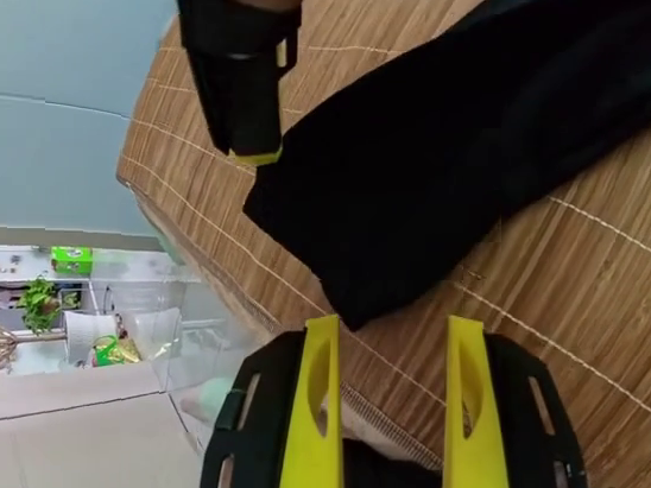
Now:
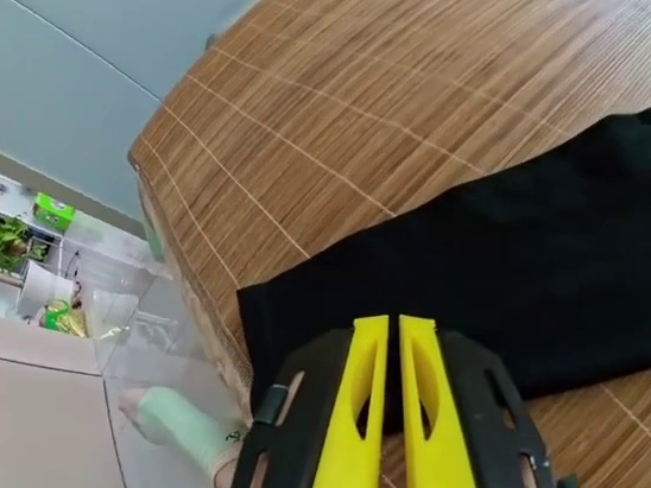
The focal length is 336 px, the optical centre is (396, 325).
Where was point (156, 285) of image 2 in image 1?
[190, 291]
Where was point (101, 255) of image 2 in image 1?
[132, 283]
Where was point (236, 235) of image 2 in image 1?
[236, 208]
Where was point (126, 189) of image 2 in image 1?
[131, 212]
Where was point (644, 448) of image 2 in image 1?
out of view
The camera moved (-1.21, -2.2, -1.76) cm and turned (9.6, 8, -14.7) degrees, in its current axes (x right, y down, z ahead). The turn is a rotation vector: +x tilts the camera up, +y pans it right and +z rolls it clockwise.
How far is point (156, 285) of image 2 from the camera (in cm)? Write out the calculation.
Match in image 1: (190, 291)
Lens distortion: too large to triangulate
Estimated depth: about 170.8 cm
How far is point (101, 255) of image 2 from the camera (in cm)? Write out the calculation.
Match in image 1: (132, 283)
Lens distortion: too large to triangulate
Estimated depth: about 224.4 cm
